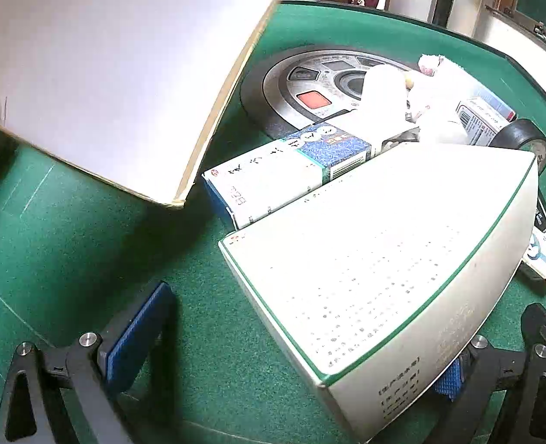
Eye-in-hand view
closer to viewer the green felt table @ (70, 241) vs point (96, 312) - Point (96, 312)
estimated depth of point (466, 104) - 5 inches
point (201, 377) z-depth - 4 inches
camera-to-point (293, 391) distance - 4 inches
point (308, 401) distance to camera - 3 inches
